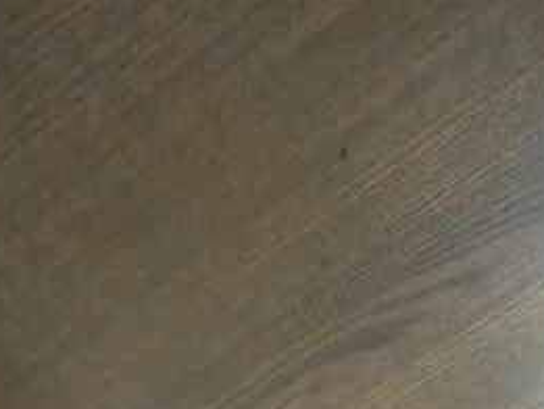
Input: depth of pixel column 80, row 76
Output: about 32.3 centimeters
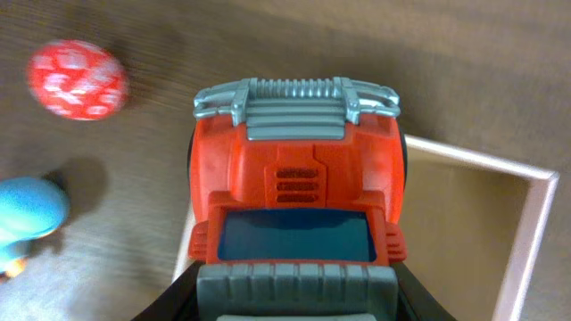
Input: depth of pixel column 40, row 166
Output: about 28.2 centimeters
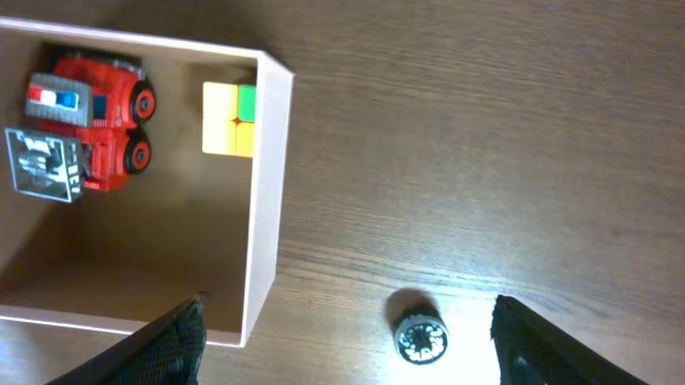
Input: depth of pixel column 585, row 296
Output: about 33.3 centimeters
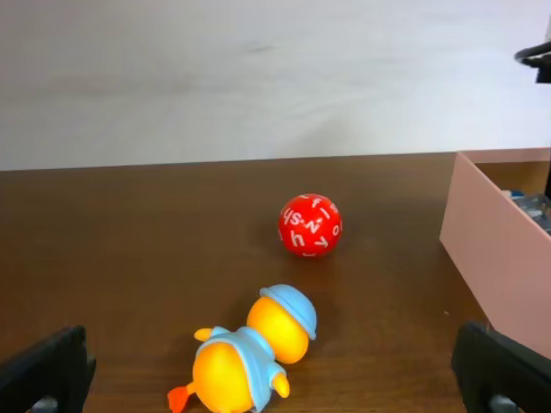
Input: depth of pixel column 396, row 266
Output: about 38.4 centimeters
